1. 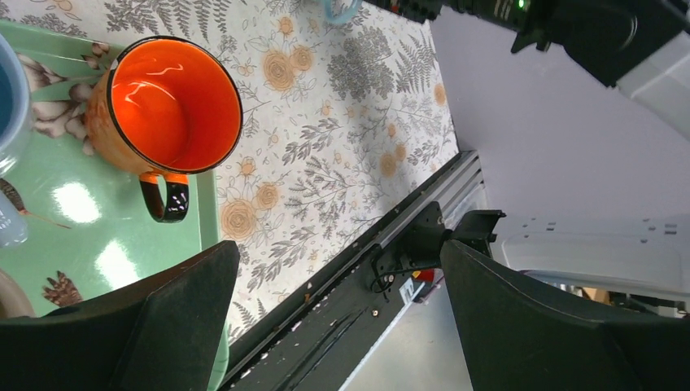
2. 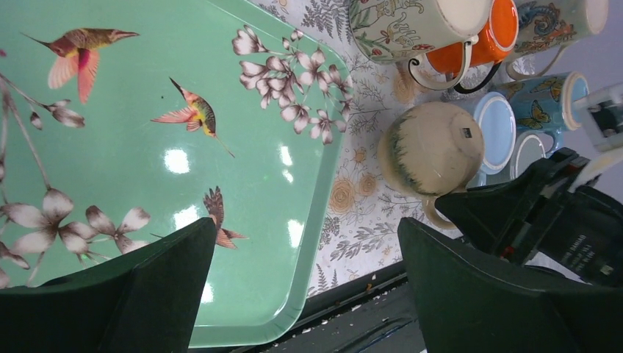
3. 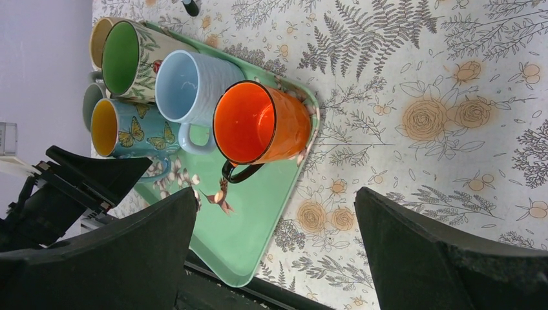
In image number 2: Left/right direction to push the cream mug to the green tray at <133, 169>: left.
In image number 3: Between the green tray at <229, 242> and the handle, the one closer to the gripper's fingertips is the handle.
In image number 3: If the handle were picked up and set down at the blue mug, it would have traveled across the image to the left.
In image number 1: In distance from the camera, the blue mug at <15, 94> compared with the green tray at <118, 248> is closer.
